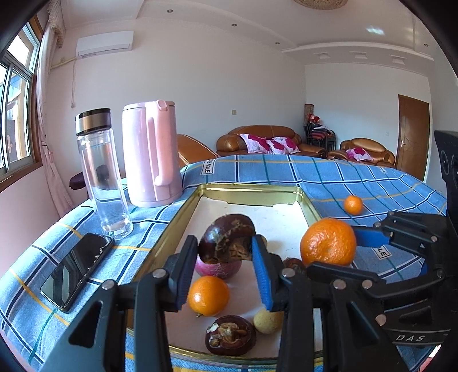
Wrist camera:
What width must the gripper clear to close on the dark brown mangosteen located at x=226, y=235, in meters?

0.034 m

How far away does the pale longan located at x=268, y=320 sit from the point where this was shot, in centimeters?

11.0 cm

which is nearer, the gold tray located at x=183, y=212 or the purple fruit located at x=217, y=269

the purple fruit

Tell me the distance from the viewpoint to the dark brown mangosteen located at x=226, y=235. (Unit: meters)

0.110 m

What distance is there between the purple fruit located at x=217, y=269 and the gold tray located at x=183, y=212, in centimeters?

12.3 cm

